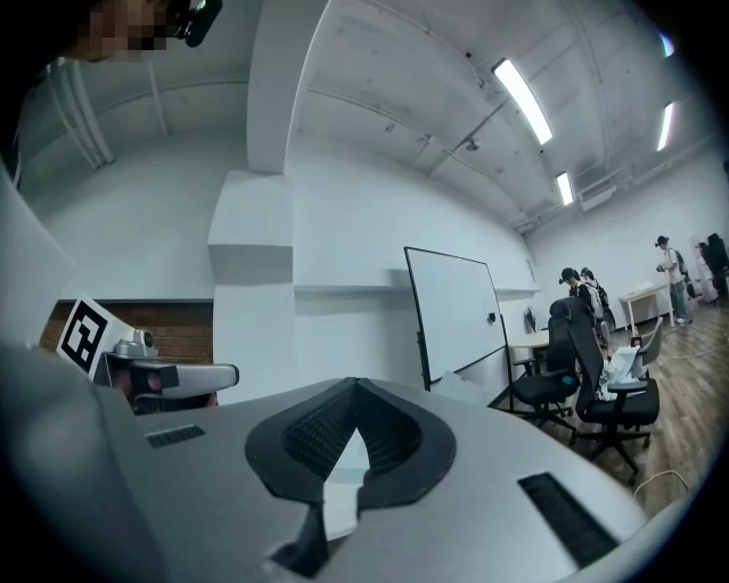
camera to the spot at pixel (375, 353) distance pls
A: 6.7 ft B: 3.8 ft C: 2.1 ft
B

Work out which of the spot at pixel (311, 167) and the spot at pixel (240, 367) is closer to the camera.
A: the spot at pixel (240, 367) B: the spot at pixel (311, 167)
A

At what distance from the camera does the spot at pixel (314, 156) appear?
A: 4.1 ft B: 2.1 ft
A

